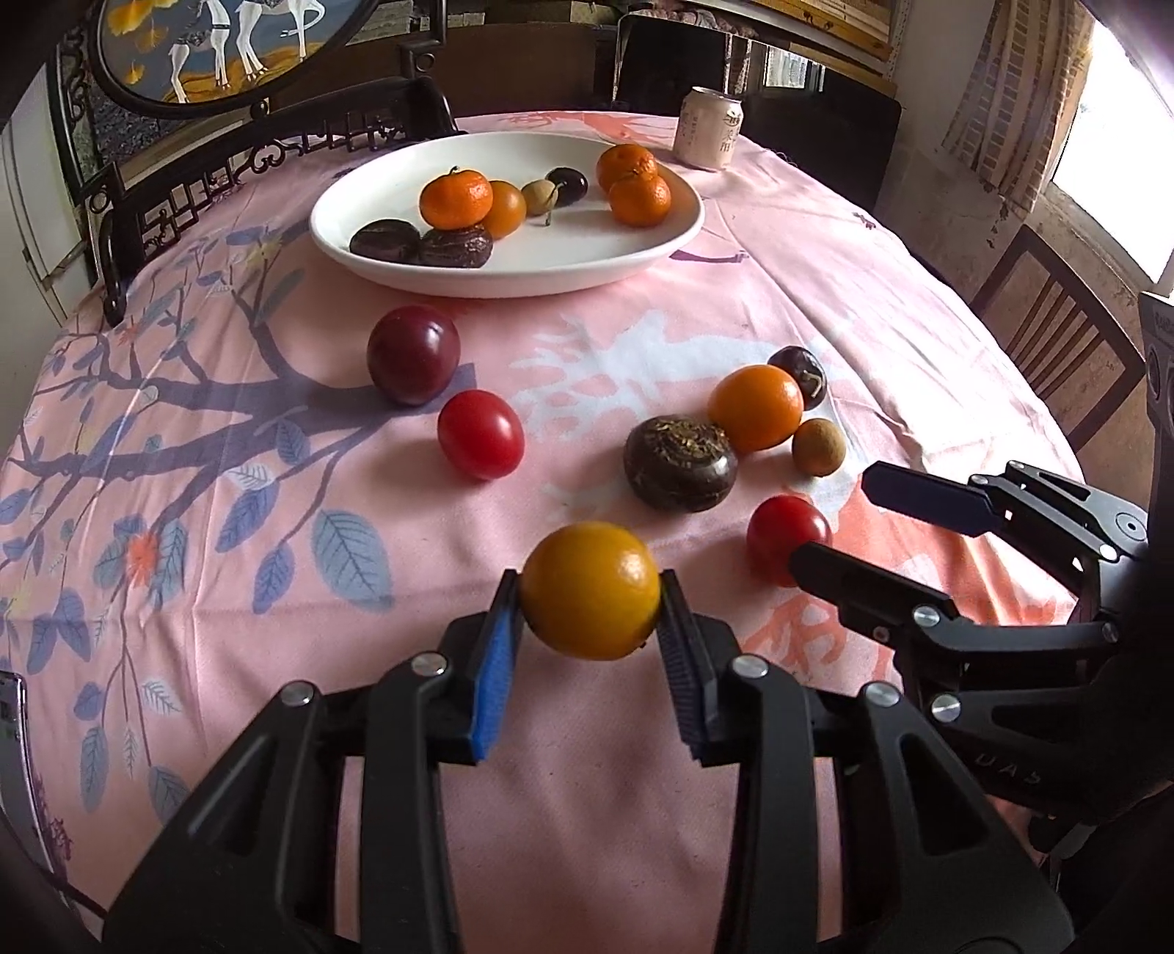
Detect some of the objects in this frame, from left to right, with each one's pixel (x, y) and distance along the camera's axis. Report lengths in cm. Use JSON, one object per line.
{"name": "red cherry tomato", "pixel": [478, 431], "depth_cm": 14.8}
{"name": "white oval plate", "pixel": [583, 246], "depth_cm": 25.1}
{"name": "beverage can", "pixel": [709, 126], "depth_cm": 35.1}
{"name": "red cherry tomato", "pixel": [780, 525], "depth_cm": 13.8}

